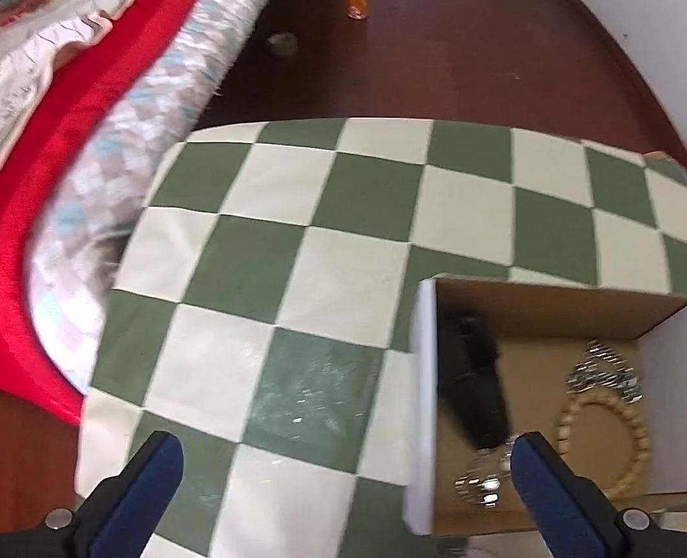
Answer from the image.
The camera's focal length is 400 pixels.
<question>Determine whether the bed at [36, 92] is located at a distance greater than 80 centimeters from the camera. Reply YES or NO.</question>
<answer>NO</answer>
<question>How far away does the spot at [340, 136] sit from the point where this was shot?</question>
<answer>Close to 34.2 centimeters.</answer>
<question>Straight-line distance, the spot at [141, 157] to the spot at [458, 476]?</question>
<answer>About 40.9 centimeters apart.</answer>
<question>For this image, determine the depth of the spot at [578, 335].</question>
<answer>Maybe 23.4 centimeters.</answer>
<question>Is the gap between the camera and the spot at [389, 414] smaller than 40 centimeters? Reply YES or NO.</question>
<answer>YES</answer>
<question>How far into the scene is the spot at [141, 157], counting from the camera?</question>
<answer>I'd say 37.1 centimeters.</answer>
